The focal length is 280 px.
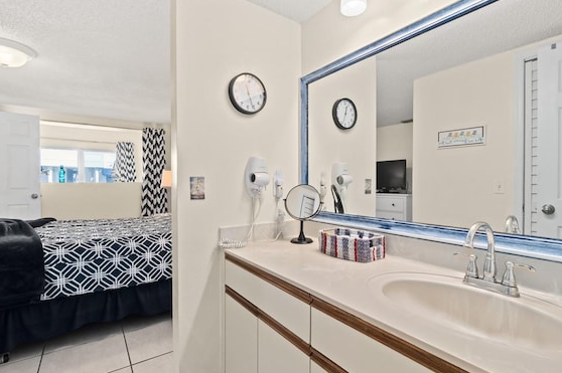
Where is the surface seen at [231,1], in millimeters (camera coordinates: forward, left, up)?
(1707, 292, 1101)

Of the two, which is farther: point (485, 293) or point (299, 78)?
point (299, 78)

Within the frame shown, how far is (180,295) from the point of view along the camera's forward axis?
155cm

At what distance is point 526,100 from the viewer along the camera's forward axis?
3.27 ft

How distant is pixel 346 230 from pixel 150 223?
2.64 metres

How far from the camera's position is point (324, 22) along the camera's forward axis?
182cm

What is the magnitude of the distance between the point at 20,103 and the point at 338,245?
5103mm

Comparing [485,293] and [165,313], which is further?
[165,313]

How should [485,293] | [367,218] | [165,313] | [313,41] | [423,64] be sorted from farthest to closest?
[165,313] > [313,41] > [367,218] > [423,64] > [485,293]

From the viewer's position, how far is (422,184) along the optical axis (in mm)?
1331

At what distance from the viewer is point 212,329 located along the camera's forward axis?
1.64m

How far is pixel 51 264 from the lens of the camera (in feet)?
6.86

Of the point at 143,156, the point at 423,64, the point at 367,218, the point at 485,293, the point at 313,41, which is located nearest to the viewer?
the point at 485,293

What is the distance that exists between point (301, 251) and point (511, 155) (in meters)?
1.01

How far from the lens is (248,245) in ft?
5.53

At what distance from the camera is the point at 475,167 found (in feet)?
3.75

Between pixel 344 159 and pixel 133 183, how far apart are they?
480 cm

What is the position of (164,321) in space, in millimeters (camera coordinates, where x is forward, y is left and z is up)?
(2554, 1024, -1196)

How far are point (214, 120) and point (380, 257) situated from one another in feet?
3.83

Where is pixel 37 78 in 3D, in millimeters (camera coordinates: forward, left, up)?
(3307, 2718, 1208)

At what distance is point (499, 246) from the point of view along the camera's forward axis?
3.36 feet

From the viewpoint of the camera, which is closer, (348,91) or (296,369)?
(296,369)

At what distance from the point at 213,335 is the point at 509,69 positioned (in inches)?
75.0
